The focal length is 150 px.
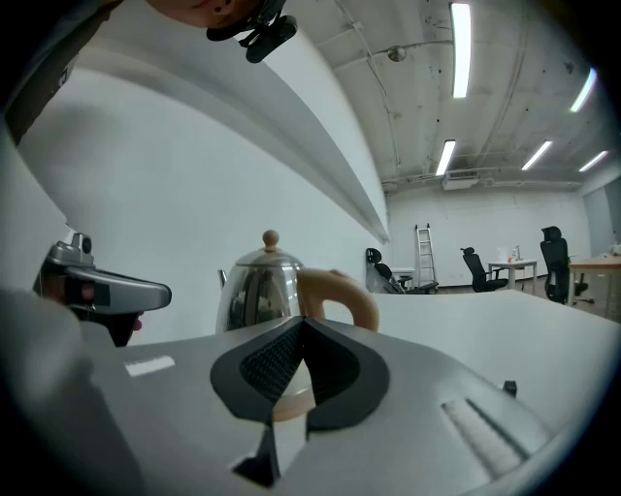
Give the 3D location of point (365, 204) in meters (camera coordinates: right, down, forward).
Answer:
(0.563, -0.402, 1.356)

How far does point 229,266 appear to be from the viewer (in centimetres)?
34.5

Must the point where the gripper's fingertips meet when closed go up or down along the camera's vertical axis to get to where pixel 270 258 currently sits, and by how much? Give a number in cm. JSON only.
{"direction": "up", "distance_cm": 3.8}

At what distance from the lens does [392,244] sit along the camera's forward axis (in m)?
3.979

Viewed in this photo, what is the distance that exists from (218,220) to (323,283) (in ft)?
1.012

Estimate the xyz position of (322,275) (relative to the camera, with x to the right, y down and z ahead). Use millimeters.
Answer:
(17, 34, 163)

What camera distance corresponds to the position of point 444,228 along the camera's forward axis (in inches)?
123.02

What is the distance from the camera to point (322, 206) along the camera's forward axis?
80.2 centimetres

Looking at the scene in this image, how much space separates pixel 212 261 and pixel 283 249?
255 mm

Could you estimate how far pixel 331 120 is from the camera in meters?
0.613

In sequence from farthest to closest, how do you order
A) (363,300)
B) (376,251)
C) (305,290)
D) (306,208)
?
(376,251) > (306,208) > (305,290) > (363,300)

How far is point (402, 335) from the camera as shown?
29.9cm

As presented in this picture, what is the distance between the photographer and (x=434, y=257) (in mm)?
3220

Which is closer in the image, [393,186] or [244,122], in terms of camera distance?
[244,122]

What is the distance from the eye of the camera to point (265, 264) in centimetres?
16.3

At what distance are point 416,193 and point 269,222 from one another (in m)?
4.900

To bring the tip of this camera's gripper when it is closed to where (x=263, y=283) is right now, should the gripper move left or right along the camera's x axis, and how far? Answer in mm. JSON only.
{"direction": "left", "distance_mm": 40}

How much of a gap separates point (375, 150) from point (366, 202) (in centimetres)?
218.5

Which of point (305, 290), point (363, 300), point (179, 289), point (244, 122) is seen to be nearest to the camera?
point (363, 300)

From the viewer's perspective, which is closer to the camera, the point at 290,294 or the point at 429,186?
the point at 290,294

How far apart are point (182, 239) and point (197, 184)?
133 millimetres

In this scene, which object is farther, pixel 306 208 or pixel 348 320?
pixel 306 208

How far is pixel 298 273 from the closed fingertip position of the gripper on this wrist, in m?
0.068

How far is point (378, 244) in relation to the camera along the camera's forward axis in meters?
2.702

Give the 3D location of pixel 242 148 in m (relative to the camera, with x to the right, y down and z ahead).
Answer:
(-0.202, -0.299, 0.382)

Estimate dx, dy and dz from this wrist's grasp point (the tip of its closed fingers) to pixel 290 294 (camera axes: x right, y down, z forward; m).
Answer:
(-0.012, 0.001, 0.050)

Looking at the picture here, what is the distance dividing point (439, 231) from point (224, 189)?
15.643 feet
